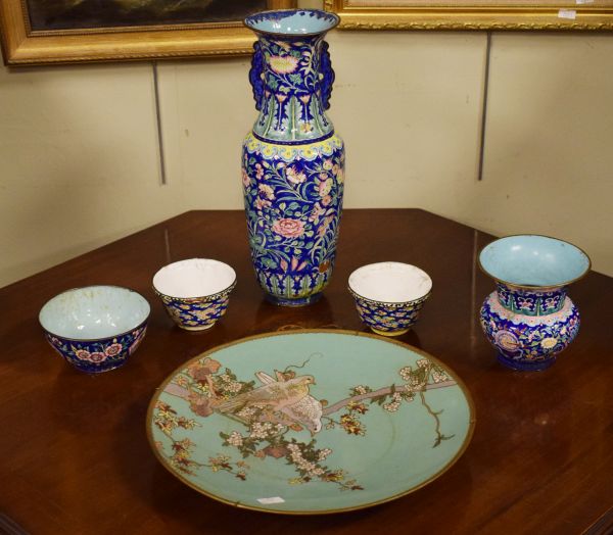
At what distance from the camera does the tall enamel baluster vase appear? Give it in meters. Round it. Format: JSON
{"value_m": 1.5}
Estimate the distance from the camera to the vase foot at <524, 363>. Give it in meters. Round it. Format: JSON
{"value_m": 1.5}
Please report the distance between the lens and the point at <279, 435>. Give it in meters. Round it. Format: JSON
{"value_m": 1.4}
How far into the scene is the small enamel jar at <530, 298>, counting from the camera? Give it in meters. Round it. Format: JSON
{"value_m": 1.4}
